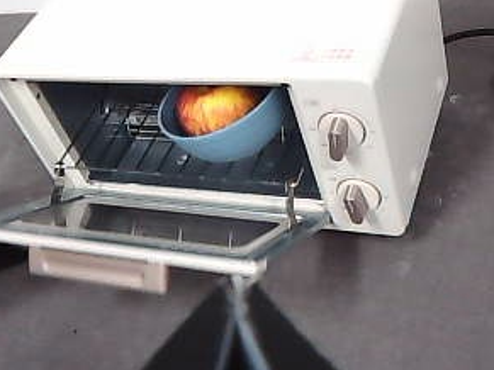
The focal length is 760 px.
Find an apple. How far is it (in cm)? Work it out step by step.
Position in the image: (204, 107)
Edges: (177, 110), (248, 110)
Span in the image = 248 - 177 = 71 px
Actual span ≈ 6.3 cm
Distance = focal length * actual span / span in the image = 760 * 6.3 / 71 = 67.4 cm
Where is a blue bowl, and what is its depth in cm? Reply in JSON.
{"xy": [247, 136], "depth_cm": 62.6}
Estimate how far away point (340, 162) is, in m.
0.610
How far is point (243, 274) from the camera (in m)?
0.570
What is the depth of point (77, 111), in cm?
75.7
